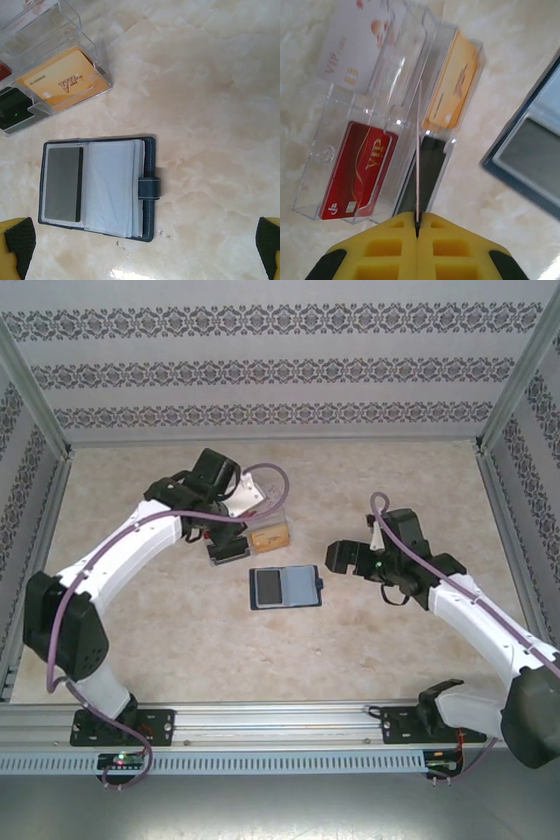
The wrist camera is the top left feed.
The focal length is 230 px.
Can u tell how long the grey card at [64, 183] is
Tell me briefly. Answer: Around 8 centimetres long.
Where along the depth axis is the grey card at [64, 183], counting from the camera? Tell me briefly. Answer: Looks like 27 centimetres.
